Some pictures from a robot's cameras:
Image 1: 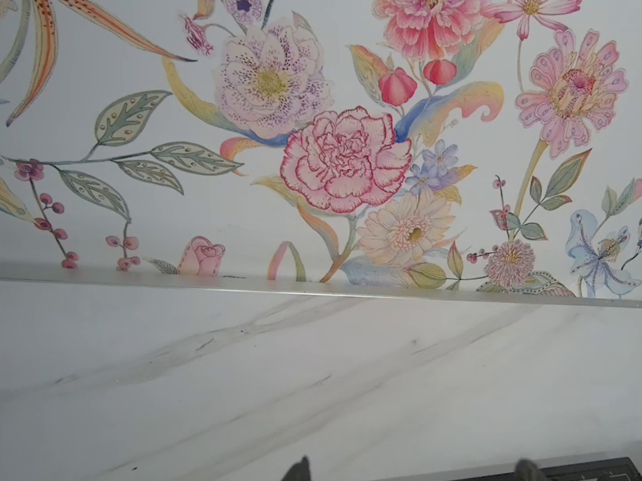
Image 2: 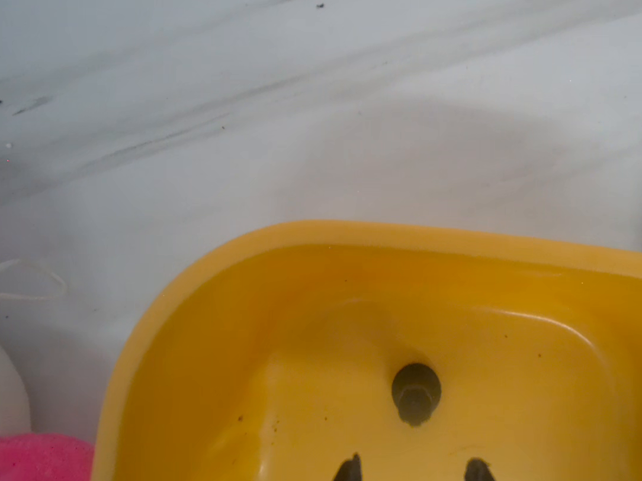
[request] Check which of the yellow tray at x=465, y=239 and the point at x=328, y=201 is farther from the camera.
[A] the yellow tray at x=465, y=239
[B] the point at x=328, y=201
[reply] B
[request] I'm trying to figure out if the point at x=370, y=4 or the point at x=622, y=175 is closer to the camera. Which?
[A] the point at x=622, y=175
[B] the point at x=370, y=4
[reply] A
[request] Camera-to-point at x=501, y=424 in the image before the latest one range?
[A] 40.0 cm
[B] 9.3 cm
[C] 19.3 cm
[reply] A
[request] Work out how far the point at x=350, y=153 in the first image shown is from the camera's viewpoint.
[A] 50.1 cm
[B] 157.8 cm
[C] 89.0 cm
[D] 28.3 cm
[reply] A
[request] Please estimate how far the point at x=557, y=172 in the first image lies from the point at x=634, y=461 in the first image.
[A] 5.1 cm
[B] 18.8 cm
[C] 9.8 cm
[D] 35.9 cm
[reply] D
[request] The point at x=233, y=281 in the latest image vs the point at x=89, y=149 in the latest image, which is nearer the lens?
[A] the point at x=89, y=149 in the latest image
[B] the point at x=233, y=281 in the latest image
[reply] B
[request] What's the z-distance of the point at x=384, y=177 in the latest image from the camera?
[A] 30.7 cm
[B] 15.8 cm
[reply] B
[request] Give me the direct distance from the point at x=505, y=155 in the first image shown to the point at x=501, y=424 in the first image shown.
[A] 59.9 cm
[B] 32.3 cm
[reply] B
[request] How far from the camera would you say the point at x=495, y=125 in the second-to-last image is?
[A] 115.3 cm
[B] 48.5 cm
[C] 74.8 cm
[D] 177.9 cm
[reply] B
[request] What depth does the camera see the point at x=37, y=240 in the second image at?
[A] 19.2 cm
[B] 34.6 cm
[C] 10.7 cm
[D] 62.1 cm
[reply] A
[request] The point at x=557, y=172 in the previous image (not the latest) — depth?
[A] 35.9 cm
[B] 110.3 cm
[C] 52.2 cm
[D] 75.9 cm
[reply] C
